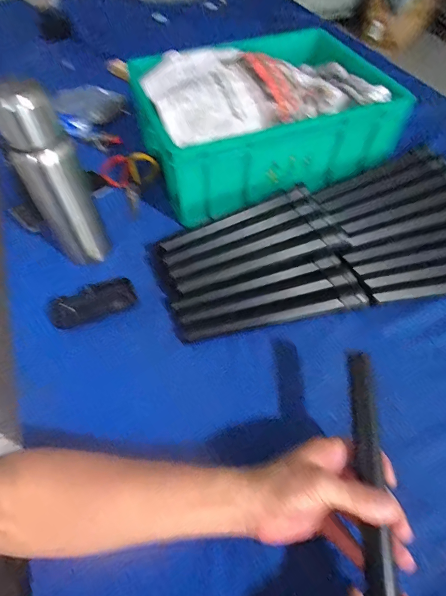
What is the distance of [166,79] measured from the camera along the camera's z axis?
1.908 ft

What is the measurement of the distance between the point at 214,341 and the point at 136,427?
14.0cm

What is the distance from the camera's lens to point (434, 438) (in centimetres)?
38.7

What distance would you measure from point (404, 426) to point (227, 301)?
258mm

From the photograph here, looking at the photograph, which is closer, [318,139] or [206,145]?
[206,145]

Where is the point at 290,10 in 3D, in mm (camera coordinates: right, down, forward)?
(238, -1019, 1231)

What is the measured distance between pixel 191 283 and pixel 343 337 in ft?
0.706

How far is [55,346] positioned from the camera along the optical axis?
447 millimetres

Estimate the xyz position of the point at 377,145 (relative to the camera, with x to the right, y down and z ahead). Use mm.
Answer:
(259, -254, 581)

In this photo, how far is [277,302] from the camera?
0.479m

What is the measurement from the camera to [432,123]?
719 millimetres

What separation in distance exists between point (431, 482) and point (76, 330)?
1.468ft

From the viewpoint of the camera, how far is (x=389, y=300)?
0.481 meters

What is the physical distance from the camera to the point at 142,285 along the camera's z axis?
1.595 feet

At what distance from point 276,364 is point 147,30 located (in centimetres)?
121.8

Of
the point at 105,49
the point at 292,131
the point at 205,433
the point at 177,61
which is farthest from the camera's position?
the point at 105,49

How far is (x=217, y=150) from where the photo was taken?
0.476 metres

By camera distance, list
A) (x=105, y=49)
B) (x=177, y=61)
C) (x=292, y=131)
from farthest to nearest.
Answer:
(x=105, y=49) > (x=177, y=61) > (x=292, y=131)

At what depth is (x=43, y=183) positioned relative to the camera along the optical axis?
431 mm

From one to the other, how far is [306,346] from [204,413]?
154 millimetres

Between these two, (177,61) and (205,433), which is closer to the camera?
(205,433)

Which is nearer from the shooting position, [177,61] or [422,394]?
[422,394]

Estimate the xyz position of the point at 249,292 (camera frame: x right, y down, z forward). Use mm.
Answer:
(36, -8, 484)
